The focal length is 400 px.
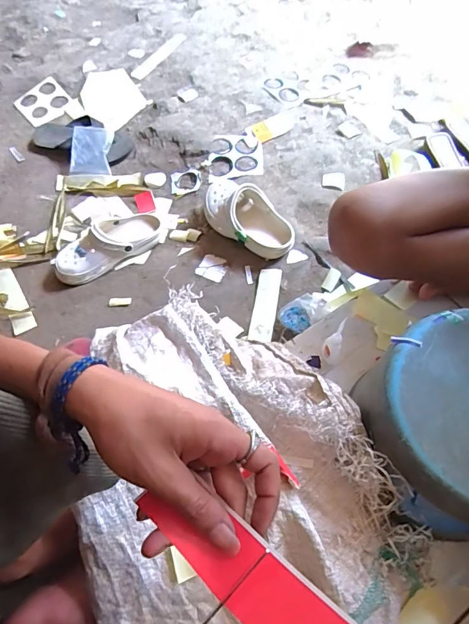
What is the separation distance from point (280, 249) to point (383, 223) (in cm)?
29.1

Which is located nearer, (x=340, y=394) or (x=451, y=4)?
(x=340, y=394)

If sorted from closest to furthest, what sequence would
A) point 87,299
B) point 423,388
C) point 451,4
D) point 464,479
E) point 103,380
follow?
point 103,380
point 464,479
point 423,388
point 87,299
point 451,4

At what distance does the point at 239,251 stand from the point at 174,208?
0.24 metres

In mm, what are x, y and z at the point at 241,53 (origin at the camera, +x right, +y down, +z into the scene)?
(21, -729, 1188)

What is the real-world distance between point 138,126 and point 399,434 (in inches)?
40.22

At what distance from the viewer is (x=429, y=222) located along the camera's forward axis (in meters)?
0.54

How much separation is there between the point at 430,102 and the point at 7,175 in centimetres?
108.5

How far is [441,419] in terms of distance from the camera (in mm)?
398

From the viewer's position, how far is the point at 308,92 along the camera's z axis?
109.9 centimetres

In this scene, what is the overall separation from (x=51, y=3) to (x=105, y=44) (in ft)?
1.00

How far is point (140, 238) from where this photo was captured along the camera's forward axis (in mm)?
898

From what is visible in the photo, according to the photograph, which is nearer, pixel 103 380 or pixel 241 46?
pixel 103 380

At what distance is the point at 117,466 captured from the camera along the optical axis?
0.25 metres

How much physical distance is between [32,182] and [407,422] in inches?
40.55

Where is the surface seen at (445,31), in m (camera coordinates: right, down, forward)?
(0.618, -0.816, 1.201)

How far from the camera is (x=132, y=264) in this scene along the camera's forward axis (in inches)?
36.16

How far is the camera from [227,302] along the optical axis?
80.3 centimetres

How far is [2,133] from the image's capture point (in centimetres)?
113.6

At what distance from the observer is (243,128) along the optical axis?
1053mm

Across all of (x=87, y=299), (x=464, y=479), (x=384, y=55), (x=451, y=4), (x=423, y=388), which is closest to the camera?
(x=464, y=479)

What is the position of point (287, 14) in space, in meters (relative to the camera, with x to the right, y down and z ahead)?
(0.164, -0.908, 1.285)

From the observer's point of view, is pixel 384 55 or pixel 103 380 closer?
pixel 103 380
